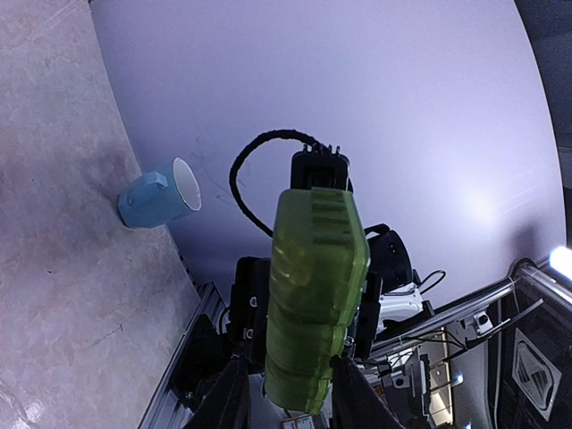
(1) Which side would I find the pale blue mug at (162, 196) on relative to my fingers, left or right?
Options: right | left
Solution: left
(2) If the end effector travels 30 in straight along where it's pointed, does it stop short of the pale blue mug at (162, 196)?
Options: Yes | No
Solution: No
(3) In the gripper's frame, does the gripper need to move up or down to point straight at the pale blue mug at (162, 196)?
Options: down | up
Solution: down
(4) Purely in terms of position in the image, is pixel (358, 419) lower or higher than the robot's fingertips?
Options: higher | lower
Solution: lower
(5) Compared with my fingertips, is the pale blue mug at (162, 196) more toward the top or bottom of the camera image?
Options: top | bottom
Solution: top
